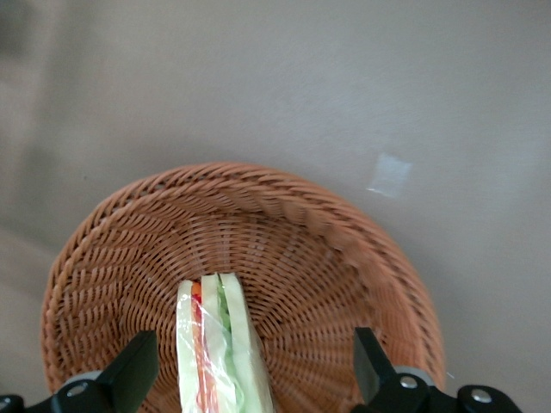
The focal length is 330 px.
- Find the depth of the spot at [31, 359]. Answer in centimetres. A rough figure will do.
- The camera is 32 centimetres from the spot at [31, 359].
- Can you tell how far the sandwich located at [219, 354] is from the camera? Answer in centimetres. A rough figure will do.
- The depth is 22 centimetres.
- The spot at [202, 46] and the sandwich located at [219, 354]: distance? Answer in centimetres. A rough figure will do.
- 23 centimetres
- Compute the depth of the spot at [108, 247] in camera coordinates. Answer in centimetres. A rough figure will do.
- It's 25 centimetres away.
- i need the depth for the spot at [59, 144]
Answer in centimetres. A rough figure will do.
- It's about 29 centimetres away.
